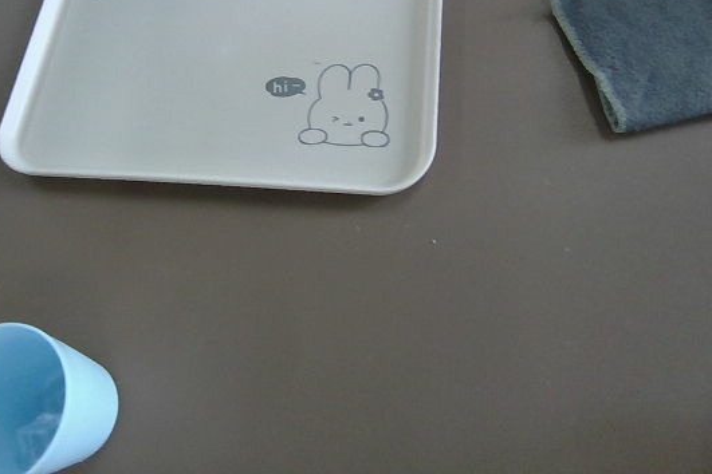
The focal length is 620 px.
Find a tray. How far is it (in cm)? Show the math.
Position in the image: (254, 52)
Edge pixels: (30, 41), (438, 58)
Span in pixels = sqrt((438 - 30)^2 + (58 - 41)^2) = 408 px
True span: about 28.8 cm
Distance = focal length * true span / span in pixels = 620 * 28.8 / 408 = 43.8 cm
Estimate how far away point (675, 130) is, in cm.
37.0
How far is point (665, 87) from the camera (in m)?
0.374
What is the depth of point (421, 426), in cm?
32.5
